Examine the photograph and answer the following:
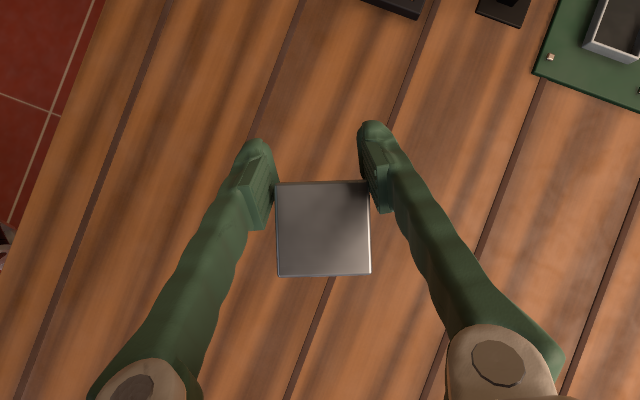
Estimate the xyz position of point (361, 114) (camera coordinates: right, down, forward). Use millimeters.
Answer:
(46, -95, 372)

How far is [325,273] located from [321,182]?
1.70 inches

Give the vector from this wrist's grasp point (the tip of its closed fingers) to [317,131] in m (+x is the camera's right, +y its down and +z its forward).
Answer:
(-0.001, -0.055, 0.197)

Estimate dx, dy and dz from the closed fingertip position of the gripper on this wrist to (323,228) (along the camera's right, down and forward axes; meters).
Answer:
(0.003, 0.035, -0.017)

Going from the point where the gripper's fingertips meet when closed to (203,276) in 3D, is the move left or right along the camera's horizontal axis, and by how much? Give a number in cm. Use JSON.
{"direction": "left", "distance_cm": 3.5}

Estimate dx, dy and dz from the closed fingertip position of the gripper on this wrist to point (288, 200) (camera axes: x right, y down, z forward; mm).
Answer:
(-13, 21, -16)

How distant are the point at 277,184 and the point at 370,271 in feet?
0.198

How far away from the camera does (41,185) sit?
375 millimetres

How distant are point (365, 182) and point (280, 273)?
59 millimetres

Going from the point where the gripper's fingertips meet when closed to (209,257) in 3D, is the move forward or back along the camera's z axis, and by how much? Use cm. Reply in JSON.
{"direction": "back", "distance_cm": 6.4}

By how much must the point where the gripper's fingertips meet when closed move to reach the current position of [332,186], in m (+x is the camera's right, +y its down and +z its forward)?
(0.008, 0.015, -0.016)

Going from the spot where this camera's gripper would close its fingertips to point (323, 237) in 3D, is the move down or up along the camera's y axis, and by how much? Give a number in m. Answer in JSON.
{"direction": "down", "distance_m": 0.039}

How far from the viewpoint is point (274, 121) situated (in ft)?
1.224

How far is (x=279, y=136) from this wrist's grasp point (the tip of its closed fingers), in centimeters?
20.8

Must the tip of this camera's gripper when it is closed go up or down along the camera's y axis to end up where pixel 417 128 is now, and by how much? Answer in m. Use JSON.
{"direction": "up", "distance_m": 0.058}

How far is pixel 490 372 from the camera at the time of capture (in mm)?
63

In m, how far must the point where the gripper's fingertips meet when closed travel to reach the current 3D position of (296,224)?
0.038

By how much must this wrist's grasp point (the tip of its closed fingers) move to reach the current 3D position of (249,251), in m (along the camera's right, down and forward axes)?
(-0.077, 0.078, 0.196)

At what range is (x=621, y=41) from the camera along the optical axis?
0.361 m

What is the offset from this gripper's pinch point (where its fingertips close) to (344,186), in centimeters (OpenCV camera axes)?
(1.3, 1.5, -1.7)
